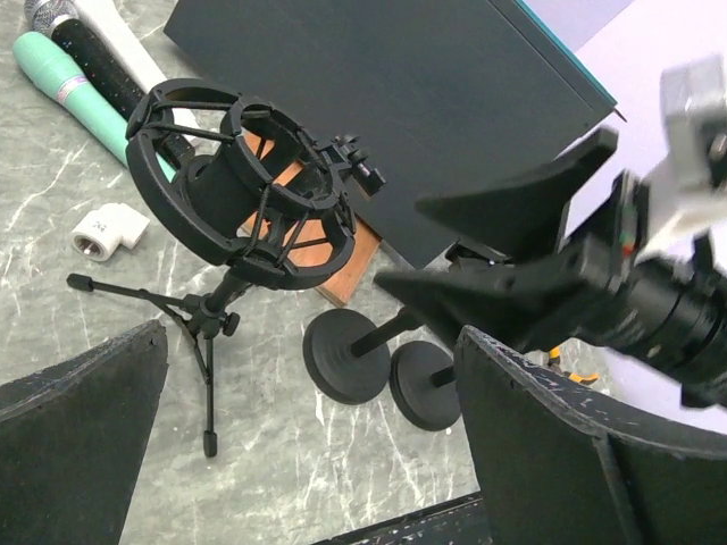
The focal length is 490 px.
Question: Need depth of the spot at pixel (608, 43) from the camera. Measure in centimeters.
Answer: ~93.9 centimeters.

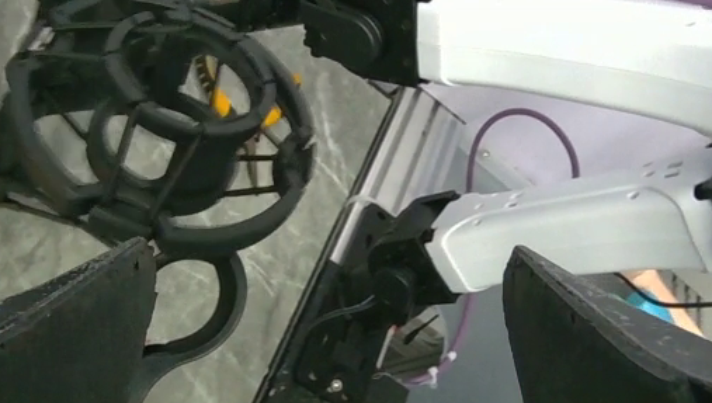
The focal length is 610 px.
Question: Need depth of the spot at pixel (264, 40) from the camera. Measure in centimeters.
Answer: ~63.5 centimeters.

